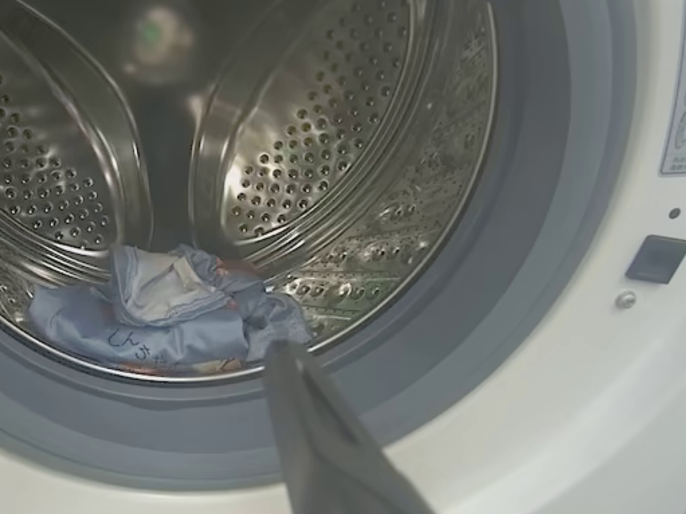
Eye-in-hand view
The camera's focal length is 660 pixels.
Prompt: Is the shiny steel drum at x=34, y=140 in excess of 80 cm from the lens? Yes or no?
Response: no

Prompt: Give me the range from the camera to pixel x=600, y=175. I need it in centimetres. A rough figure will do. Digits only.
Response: 31

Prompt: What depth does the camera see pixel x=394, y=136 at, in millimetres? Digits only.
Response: 654

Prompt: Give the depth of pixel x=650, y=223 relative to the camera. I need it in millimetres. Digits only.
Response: 329

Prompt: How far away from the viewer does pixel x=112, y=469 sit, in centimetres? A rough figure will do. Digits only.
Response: 31

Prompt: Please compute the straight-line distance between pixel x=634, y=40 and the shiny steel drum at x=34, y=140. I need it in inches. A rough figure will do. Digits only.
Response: 18

